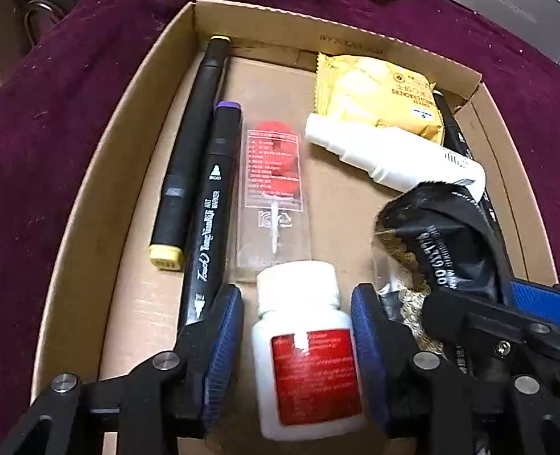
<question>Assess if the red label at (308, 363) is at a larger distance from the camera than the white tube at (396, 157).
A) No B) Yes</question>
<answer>A) No</answer>
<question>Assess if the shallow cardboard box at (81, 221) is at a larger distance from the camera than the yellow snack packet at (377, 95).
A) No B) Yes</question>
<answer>A) No</answer>
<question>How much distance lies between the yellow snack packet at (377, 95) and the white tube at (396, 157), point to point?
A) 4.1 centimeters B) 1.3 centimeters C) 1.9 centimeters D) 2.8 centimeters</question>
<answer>A) 4.1 centimeters</answer>
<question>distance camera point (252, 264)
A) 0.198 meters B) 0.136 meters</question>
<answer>B) 0.136 meters</answer>
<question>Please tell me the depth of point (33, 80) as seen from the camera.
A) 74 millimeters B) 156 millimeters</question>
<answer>B) 156 millimeters</answer>
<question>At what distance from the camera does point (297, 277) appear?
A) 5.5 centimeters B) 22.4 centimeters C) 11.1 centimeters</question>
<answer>C) 11.1 centimeters</answer>
